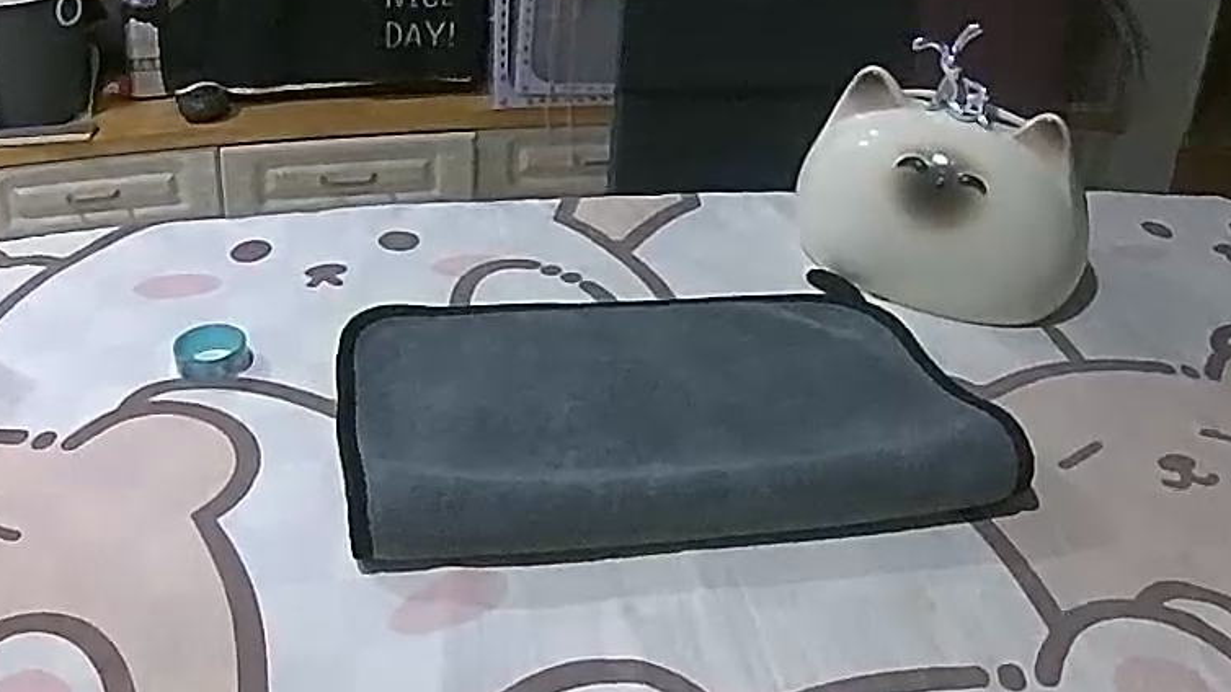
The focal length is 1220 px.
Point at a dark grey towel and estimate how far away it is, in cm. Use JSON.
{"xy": [511, 431], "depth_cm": 54.4}
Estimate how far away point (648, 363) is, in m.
0.605
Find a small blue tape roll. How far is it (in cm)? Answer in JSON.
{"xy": [213, 351], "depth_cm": 58.9}
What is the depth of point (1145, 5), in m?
2.364
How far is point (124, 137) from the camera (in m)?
2.080
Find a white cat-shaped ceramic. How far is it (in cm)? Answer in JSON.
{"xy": [937, 211], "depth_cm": 65.5}
